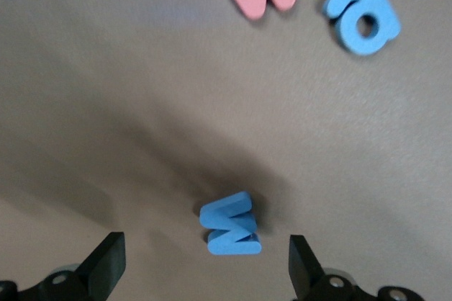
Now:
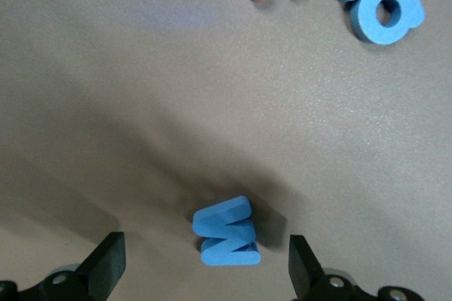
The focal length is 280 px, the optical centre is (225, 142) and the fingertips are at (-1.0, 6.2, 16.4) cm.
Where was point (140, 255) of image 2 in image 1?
[147, 244]
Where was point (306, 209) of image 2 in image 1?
[302, 203]
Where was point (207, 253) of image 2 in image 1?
[213, 244]
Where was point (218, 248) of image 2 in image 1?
[222, 238]
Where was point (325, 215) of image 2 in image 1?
[320, 208]
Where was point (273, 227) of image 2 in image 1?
[273, 219]
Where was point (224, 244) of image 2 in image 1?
[228, 235]
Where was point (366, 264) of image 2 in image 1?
[360, 254]
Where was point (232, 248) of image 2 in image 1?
[235, 239]
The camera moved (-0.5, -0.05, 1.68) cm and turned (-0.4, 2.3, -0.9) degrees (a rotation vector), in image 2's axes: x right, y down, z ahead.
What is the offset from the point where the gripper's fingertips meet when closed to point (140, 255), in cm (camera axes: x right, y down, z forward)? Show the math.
Match in image 1: (147, 244)
Lens distortion: small, but the shift is too small to rely on once the turn is undone
Depth by eye ~ 15.5 cm
Right of the camera = (x - centre x) * depth / focal length = (140 - 225) * 15.5 / 280 = -4.7 cm
Down from the camera = (y - centre y) * depth / focal length = (255 - 142) * 15.5 / 280 = 6.3 cm
Offset = (right, down, depth) - fingertips = (-4.7, 6.3, 15.5) - (-1.0, 6.2, 16.4) = (-3.7, 0.1, -0.9) cm
Between the fingers? maybe
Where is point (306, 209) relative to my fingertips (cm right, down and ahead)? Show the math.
Match in image 1: (302, 203)
Lens distortion: small
Corrected for the turn = (302, 203) rotated by (0.4, -2.3, 0.9) degrees = (289, 201)
Parallax in x = 289 - 306 = -17 px
Pixels from centre = 289 - 225 = 64 px
Depth = (focal length * move right - pixels from centre * move ahead) / parallax = (280 * (-0.5) - 64 * 1.68) / (-17) = (-140 - 107.52) / (-17) = -247.52 / (-17) = 14.6 cm
Right of the camera = (x - centre x) * depth / focal length = (306 - 225) * 14.6 / 280 = 4.2 cm
Down from the camera = (y - centre y) * depth / focal length = (209 - 142) * 14.6 / 280 = 3.5 cm
Offset = (right, down, depth) - fingertips = (4.2, 3.5, 14.6) - (-1.0, 6.2, 16.4) = (5.2, -2.7, -1.8) cm
Between the fingers? no
